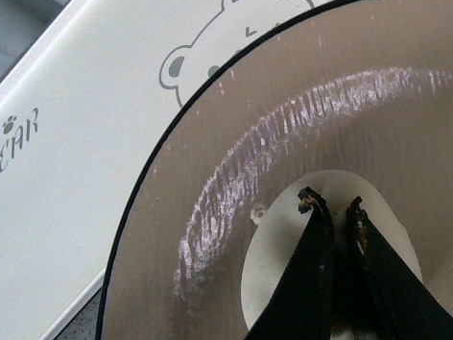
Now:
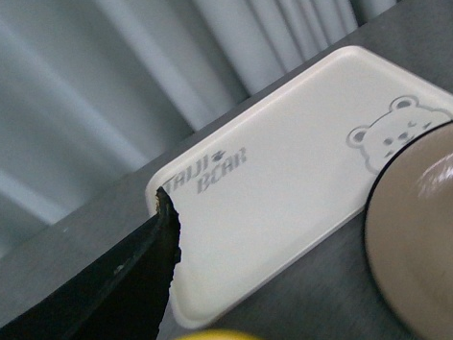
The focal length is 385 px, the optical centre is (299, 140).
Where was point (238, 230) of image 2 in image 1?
[15, 259]
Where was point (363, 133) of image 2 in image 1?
[182, 60]
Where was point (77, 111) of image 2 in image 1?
out of view
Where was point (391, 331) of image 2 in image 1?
out of view
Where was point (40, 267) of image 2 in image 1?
out of view
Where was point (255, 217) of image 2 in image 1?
[37, 233]
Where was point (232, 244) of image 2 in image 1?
[4, 286]
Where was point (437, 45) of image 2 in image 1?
out of view
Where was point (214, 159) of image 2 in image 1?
[5, 131]
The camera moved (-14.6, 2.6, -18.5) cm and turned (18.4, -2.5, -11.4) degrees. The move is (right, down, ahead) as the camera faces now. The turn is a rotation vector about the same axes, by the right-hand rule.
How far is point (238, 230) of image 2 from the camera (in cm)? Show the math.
In image 1: (15, 259)
Lens distortion: small
Without the rotation = (15, 259) rotated by (-18.4, 2.5, 11.4) degrees = (-29, 338)
Shift in x = -29 - 238 = -267 px
Pixels from centre = -29 - 299 = -328 px
Depth = (focal length * move right - pixels from centre * move ahead) / shift = (385 * (-14.6) - (-328) * (-18.5)) / (-267) = (-5621 - 6068) / (-267) = -11689 / (-267) = 43.8 cm
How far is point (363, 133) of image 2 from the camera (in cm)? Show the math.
In image 1: (182, 60)
Lens distortion: small
Without the rotation = (182, 60) rotated by (-18.4, 2.5, 11.4) degrees = (208, 165)
Shift in x = 208 - 363 = -155 px
Pixels from centre = 208 - 299 = -91 px
Depth = (focal length * move right - pixels from centre * move ahead) / shift = (385 * (-14.6) - (-91) * (-18.5)) / (-155) = (-5621 - 1683.5) / (-155) = -7304.5 / (-155) = 47.1 cm
